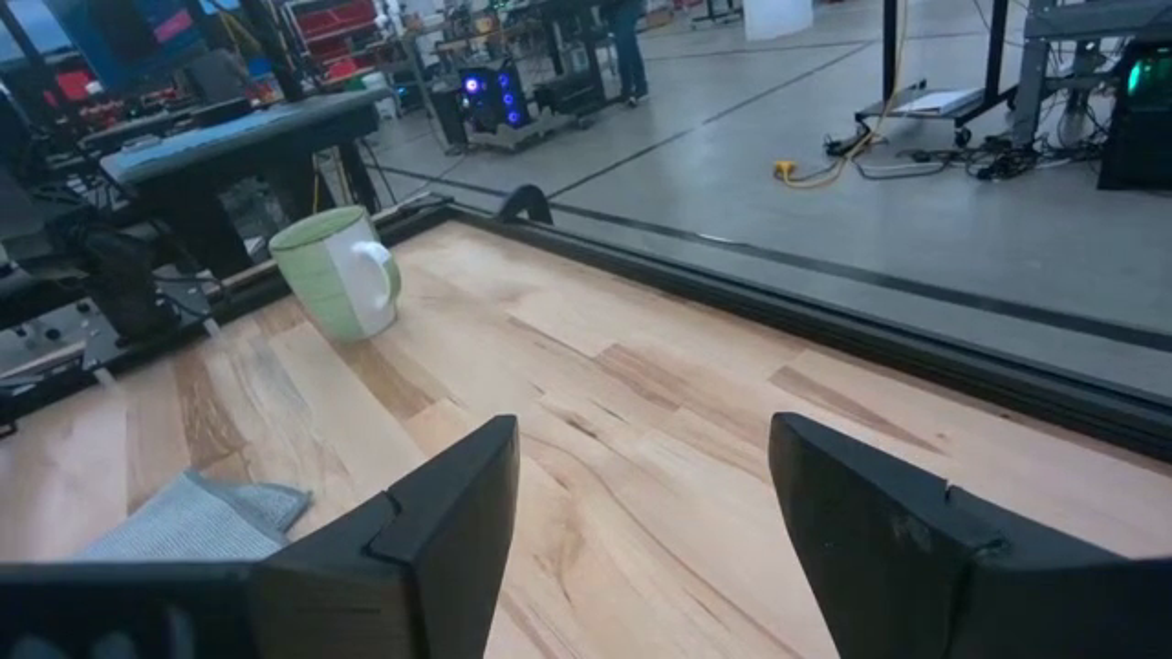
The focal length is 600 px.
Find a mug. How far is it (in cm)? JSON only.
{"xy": [336, 262], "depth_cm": 49.5}
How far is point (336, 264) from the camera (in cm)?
49.5
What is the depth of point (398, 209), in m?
0.83
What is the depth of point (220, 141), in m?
0.95
